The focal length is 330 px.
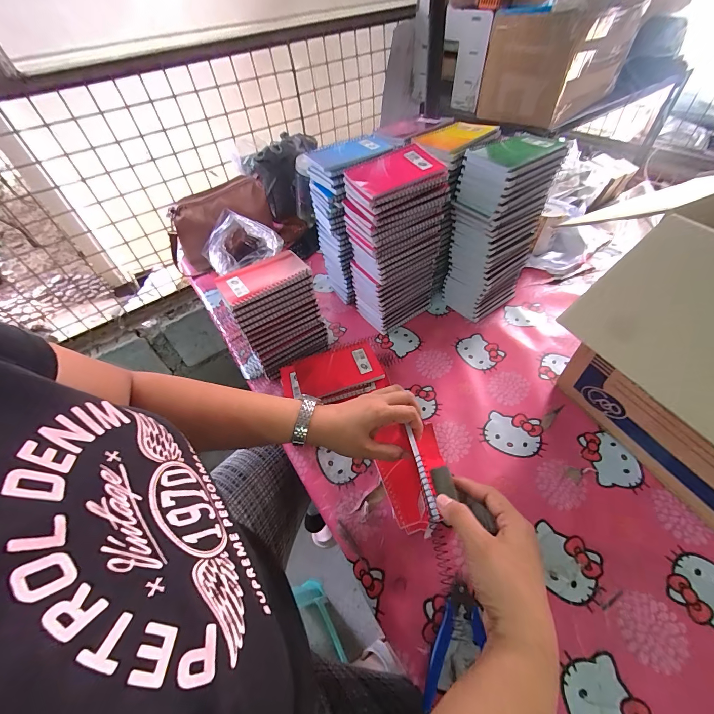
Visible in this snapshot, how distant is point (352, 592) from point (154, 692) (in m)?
0.993

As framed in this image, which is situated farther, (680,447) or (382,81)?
(382,81)

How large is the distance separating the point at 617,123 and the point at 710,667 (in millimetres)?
1798

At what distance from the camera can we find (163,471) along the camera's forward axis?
233 millimetres

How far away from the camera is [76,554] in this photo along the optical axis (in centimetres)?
16.5

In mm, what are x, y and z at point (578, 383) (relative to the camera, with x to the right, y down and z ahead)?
(339, 40, 499)

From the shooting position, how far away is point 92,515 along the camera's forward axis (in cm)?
18.2

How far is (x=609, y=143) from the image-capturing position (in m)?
1.459

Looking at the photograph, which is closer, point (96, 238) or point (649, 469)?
point (649, 469)

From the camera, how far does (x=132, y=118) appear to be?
749 millimetres

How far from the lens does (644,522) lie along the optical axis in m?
0.409

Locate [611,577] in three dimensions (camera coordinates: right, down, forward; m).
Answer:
(0.292, 0.253, 0.374)

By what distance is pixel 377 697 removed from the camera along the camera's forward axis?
0.378 metres

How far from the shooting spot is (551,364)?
1.877ft

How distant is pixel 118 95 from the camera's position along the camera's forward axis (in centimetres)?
71.0

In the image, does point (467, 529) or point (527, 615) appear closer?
point (527, 615)

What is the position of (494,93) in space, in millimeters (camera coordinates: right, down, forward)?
(388, -741, 917)

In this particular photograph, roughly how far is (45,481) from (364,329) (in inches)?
21.03

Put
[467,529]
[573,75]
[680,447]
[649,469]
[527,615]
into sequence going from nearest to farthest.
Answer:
[527,615] → [467,529] → [680,447] → [649,469] → [573,75]

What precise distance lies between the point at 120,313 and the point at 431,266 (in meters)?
0.949

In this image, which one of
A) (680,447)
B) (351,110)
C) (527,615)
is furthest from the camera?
(351,110)

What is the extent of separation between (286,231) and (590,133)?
1.464 m

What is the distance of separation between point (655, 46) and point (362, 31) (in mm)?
892
